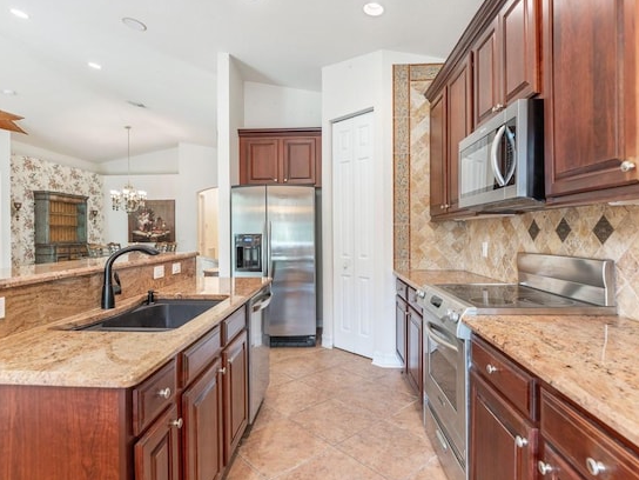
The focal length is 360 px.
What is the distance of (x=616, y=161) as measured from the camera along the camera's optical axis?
1.09m

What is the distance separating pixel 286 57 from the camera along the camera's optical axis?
3821mm

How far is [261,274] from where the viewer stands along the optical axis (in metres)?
4.01

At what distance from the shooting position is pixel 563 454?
0.94m

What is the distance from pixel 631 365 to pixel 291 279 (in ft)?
10.8

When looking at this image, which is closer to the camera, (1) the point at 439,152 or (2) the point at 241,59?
(1) the point at 439,152

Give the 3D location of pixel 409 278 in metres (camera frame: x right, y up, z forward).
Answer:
(0.71, -0.30, 2.86)

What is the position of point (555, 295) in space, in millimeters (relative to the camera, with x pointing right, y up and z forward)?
(1212, -287, 1876)

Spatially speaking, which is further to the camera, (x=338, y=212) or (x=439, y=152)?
(x=338, y=212)

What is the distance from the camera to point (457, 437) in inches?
66.4

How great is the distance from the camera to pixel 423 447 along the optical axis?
218 centimetres

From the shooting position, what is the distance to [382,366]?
135 inches

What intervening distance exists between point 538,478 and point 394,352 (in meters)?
2.47

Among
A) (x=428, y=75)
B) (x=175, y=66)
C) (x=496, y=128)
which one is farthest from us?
(x=175, y=66)

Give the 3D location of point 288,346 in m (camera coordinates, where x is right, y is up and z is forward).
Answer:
(-0.35, -1.20, 4.10)

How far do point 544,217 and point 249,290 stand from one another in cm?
181

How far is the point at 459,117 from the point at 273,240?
7.54 feet

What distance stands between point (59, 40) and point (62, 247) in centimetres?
501

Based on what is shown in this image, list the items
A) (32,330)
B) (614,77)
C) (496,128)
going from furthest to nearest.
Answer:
(496,128) → (32,330) → (614,77)

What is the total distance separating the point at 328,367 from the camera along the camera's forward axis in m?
3.43

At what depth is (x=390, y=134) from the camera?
3.50m

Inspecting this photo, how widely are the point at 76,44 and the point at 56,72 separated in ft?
3.80
